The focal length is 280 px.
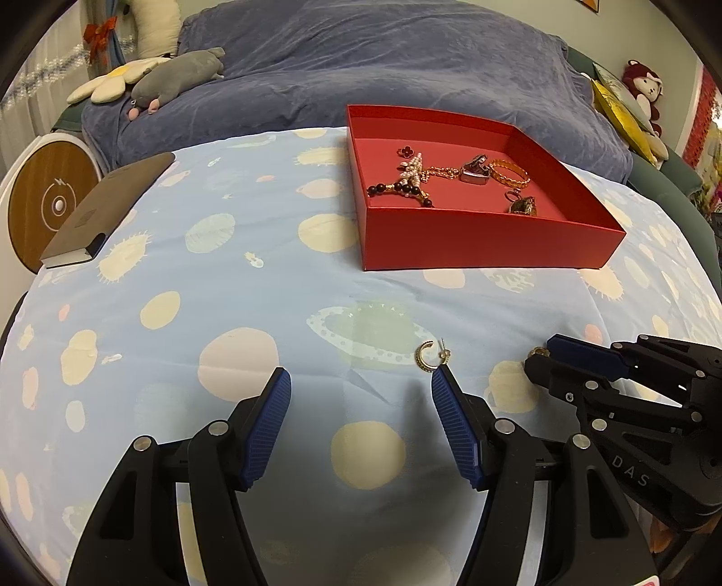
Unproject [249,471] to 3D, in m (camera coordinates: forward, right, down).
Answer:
(0.065, -0.032, 0.048)

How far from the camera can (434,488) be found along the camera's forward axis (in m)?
0.106

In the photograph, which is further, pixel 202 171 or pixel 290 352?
pixel 202 171

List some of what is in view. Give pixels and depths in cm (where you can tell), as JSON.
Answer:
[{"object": "blue blanket", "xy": [384, 68], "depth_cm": 74.8}, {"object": "red box", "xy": [474, 239], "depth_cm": 16.6}, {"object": "dark grey notebook", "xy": [108, 208]}]

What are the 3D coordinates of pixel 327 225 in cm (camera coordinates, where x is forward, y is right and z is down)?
(20.9, -2.7, -6.0)

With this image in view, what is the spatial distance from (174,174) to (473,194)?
1.198 feet

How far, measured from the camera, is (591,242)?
0.559ft

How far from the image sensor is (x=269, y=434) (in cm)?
8.9

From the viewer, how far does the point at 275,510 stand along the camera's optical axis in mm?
96

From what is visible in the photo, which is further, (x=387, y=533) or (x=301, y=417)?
(x=301, y=417)

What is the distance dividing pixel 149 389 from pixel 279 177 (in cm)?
22.6

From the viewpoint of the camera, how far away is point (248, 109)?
24.47 inches

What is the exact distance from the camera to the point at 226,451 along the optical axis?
67mm

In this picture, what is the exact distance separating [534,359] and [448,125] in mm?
320

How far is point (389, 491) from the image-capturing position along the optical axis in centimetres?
10.5

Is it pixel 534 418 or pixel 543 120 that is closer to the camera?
pixel 534 418

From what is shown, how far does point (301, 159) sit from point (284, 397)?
26.6 centimetres

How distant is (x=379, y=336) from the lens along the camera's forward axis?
0.154 m
